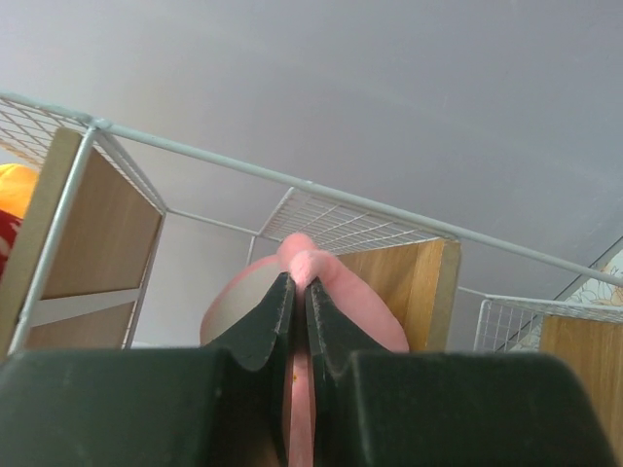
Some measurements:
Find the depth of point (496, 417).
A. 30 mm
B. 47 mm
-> A
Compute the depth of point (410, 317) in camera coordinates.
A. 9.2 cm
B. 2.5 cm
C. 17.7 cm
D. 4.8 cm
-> C
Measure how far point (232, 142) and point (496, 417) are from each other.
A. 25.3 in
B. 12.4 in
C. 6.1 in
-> B
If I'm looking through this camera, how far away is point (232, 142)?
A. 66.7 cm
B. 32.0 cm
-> B
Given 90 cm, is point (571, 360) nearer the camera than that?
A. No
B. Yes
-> B
